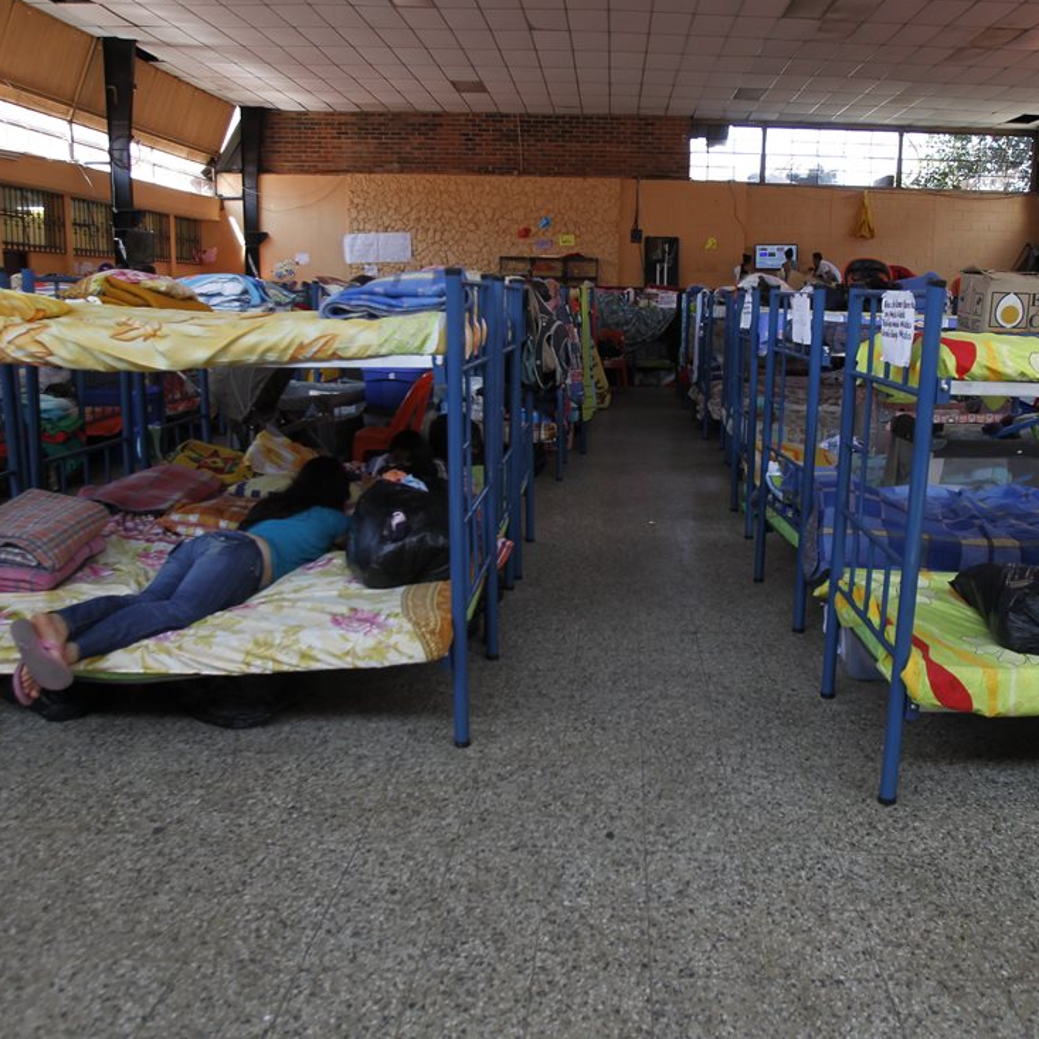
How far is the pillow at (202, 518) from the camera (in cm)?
360.5
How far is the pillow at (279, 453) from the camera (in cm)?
451.2
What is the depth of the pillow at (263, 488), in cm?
410.5
